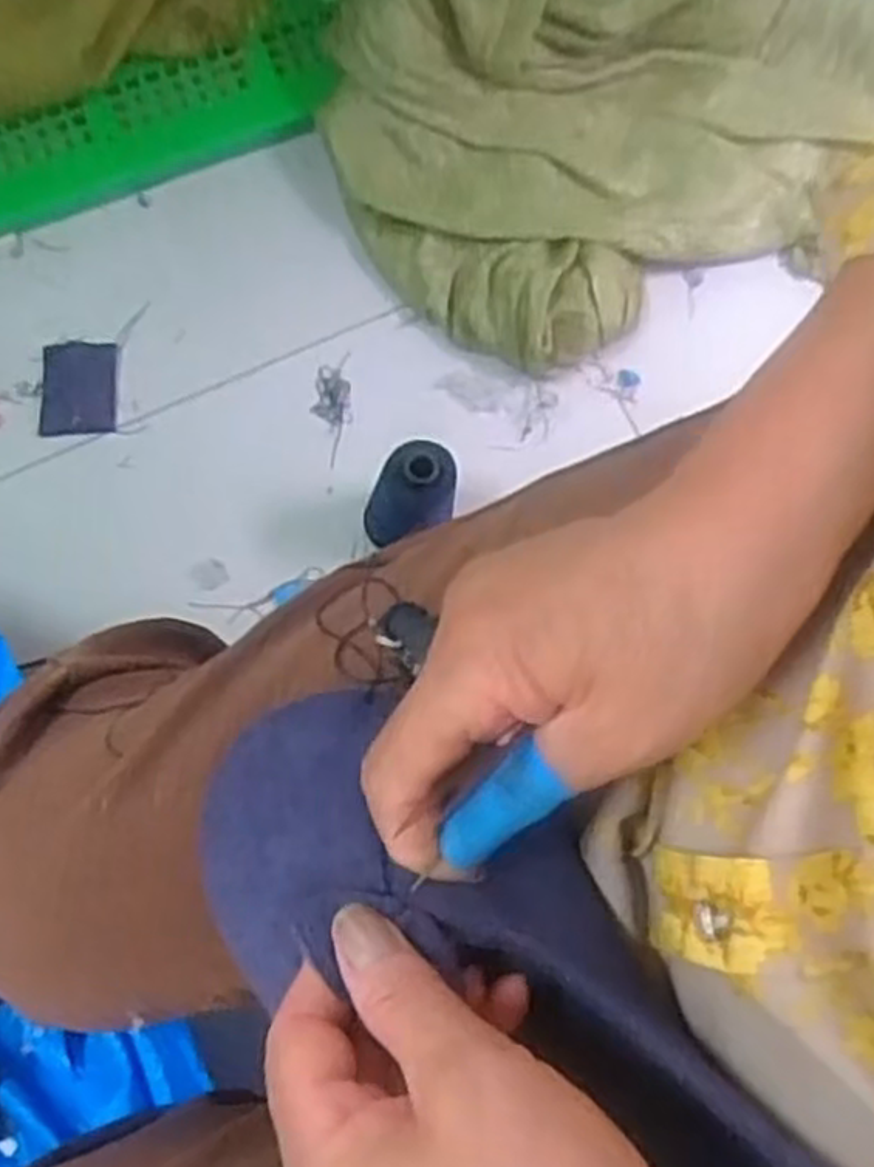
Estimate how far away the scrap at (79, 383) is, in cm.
84.7
